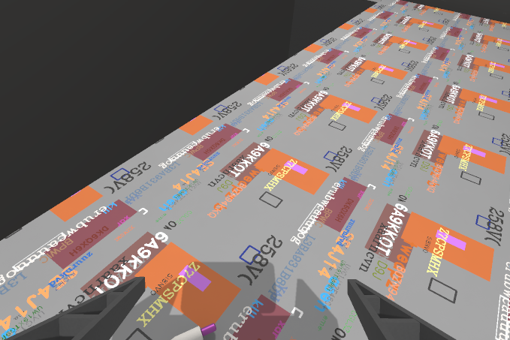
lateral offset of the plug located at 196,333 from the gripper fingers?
4.0 cm to the left
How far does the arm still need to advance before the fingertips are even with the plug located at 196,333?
~7.9 cm
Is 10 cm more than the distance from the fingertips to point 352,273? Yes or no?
no
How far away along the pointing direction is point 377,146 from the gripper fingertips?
~28.7 cm
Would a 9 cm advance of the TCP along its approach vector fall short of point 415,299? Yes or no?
yes
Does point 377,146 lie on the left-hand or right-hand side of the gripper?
right
